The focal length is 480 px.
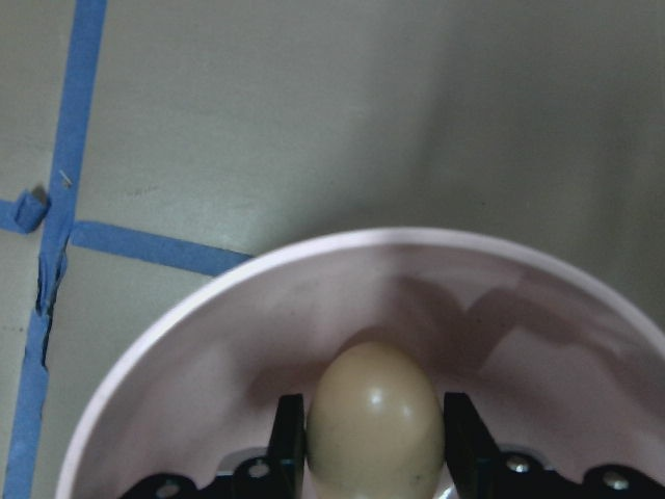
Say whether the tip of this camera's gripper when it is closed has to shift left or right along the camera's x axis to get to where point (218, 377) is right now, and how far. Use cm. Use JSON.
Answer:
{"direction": "left", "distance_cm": 4.9}

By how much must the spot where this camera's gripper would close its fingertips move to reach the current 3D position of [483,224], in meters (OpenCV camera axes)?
(0.039, -0.067, 0.006)

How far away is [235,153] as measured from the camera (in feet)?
0.530

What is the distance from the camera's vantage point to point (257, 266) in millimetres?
110

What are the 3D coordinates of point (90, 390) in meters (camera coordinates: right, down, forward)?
(-0.088, 0.051, 0.172)

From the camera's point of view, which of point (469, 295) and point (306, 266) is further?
point (469, 295)

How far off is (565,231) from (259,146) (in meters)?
0.110

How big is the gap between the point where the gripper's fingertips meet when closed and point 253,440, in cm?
4.3

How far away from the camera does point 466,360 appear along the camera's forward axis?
163mm

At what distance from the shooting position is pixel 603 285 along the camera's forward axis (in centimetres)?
16.8

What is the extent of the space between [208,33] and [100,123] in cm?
4.7

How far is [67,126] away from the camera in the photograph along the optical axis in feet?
0.527

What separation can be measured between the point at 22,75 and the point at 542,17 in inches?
6.79

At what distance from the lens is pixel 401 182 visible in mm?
164

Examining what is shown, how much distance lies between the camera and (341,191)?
0.164 metres

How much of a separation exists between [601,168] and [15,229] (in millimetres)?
202

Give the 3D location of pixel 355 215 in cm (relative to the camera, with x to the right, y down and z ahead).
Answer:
(0.6, -1.1, 16.5)

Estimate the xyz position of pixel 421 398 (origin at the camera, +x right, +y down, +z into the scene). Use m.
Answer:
(0.025, 0.044, 0.142)

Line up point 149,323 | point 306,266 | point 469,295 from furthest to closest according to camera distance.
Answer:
point 149,323
point 469,295
point 306,266

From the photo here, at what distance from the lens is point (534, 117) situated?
162mm

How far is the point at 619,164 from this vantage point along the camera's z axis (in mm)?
164

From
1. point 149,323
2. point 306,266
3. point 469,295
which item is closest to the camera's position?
point 306,266

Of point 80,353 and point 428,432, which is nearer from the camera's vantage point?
point 428,432

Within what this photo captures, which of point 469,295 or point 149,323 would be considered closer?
point 469,295

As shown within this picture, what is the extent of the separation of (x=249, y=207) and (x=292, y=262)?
0.055 m

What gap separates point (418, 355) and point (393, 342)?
10mm
